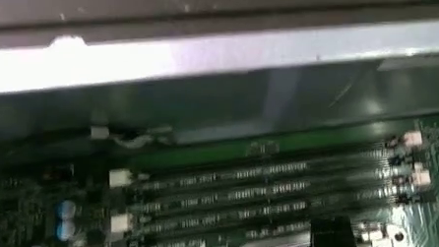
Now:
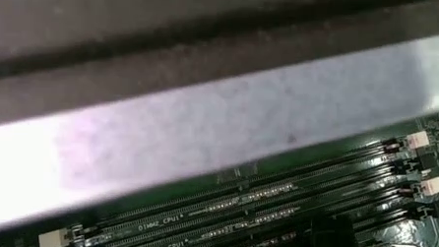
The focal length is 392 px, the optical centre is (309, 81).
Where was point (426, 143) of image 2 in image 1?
[420, 142]
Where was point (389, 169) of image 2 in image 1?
[387, 161]
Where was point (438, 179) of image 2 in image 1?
[427, 172]
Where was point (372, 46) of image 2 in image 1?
[358, 24]
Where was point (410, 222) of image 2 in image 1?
[401, 208]
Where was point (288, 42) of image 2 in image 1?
[321, 18]
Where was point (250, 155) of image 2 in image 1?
[300, 61]
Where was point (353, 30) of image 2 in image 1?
[350, 16]
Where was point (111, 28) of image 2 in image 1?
[251, 3]
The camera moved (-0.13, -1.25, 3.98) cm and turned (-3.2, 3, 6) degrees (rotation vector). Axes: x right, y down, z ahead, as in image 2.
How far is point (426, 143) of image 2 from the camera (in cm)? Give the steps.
Match in image 1: (420, 142)
Lens distortion: small
Corrected for the turn = (420, 142) rotated by (3.2, -3, -6) degrees = (402, 109)
Parallax in y = 109 - 143 = -34 px
Pixels from centre = 109 - 81 = 28 px
Depth = (focal length * move down - pixels from centre * move ahead) / parallax = (392 * (-1.25) - 28 * 3.98) / (-34) = (-490 - 111.44) / (-34) = -601.44 / (-34) = 17.7 cm
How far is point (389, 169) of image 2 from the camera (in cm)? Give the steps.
Match in image 1: (387, 161)
Lens distortion: small
Corrected for the turn = (387, 161) rotated by (3.2, -3, -6) degrees = (372, 130)
Parallax in y = 130 - 169 = -39 px
Pixels from centre = 130 - 81 = 49 px
Depth = (focal length * move down - pixels from centre * move ahead) / parallax = (392 * (-1.25) - 49 * 3.98) / (-39) = (-490 - 195.02) / (-39) = -685.02 / (-39) = 17.6 cm
